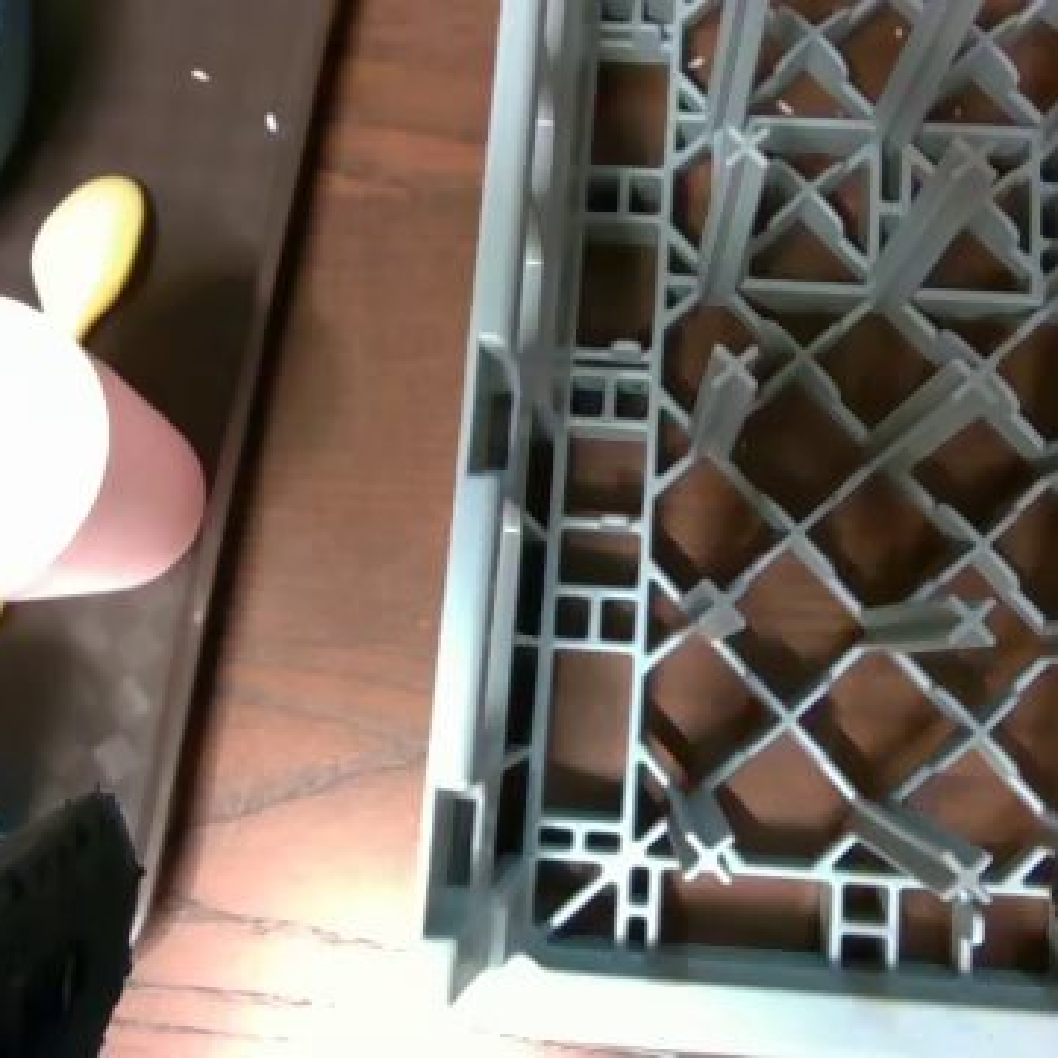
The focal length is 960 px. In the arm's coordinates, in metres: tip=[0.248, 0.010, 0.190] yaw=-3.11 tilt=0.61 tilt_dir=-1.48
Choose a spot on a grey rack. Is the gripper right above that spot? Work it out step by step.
Grey rack: at (994, 474)
Going straight down, the gripper lands at: (615, 759)
Gap right in the picture ~ 0.118 m
Gap up in the picture ~ 0.086 m
Picture right, in the arm's axes = (cos(yaw), sin(yaw)) = (cos(-3.11), sin(-3.11)) = (-1.000, -0.032)
Picture up, in the arm's axes = (-sin(yaw), cos(yaw)) = (0.032, -1.000)
Move = gap right * picture right + gap up * picture up = 0.118 * (-1.000, -0.032) + 0.086 * (0.032, -1.000) = (-0.115, -0.090) m
New position = tip + move = (0.248, 0.010) + (-0.115, -0.090) = (0.133, -0.080) m
Length of the move = sqrt((-0.115)**2 + (-0.090)**2) = 0.146 m
Lined up (within 0.02 m)? 0.146 >= 0.02, so no
